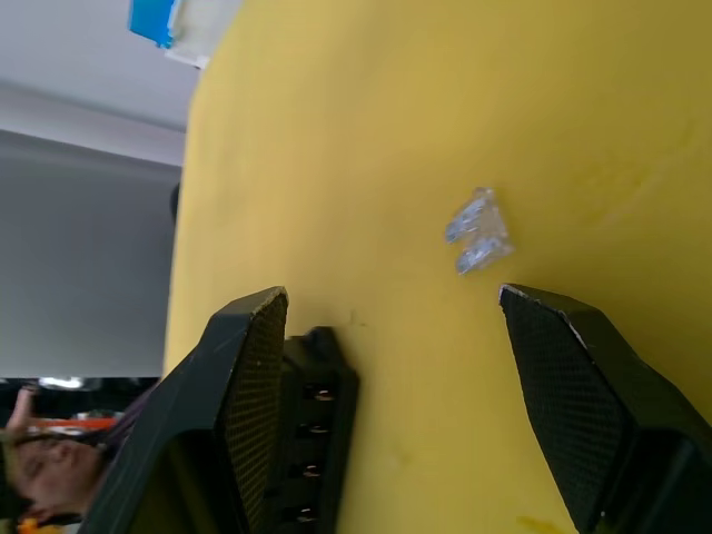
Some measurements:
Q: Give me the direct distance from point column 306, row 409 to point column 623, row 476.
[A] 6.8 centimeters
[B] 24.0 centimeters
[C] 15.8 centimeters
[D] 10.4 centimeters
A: D
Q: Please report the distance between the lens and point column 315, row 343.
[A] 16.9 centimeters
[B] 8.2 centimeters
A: A
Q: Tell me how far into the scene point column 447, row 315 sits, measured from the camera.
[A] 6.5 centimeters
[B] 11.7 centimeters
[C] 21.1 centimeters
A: B
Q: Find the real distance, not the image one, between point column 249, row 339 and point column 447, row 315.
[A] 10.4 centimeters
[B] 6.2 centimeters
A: B
